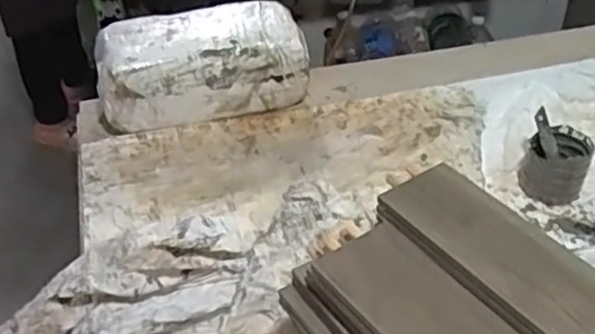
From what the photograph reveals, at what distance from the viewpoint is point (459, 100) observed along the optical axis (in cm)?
86.5

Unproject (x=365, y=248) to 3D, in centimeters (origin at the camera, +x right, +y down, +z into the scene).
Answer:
(4.6, 5.5, 46.7)

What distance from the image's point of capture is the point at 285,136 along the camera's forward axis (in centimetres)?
83.4

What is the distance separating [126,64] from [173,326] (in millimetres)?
339

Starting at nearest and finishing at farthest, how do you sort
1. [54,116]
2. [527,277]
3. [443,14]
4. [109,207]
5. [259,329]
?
[527,277]
[259,329]
[109,207]
[443,14]
[54,116]

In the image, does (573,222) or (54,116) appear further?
(54,116)

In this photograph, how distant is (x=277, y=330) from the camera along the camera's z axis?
0.56m

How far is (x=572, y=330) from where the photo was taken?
1.256ft

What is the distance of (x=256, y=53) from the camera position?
0.81m

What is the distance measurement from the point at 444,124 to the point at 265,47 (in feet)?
0.78

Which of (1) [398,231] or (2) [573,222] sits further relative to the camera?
(2) [573,222]

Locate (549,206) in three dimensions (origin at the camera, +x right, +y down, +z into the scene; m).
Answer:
(0.263, 0.041, 0.708)

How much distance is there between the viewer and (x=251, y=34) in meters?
0.82

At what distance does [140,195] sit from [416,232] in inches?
15.13

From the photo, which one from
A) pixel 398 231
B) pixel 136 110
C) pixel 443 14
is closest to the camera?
pixel 398 231

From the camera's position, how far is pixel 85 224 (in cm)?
72.2

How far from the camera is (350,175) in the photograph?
772 mm

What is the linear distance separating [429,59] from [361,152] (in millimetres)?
245

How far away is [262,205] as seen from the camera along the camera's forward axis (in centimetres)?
73.5

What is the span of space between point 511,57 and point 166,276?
637 mm

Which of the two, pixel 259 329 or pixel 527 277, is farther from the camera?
pixel 259 329

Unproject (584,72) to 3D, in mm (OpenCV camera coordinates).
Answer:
(388, -129, 911)

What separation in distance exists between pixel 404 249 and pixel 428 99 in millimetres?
444
